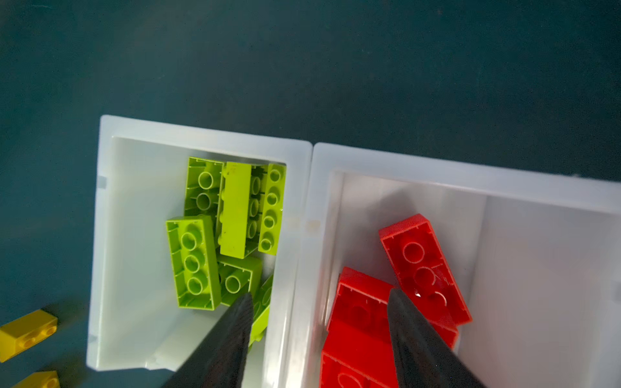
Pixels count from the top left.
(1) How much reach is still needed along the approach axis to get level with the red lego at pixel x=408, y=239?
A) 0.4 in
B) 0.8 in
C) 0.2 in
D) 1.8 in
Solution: D
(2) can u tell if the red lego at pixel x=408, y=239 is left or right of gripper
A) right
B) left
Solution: A
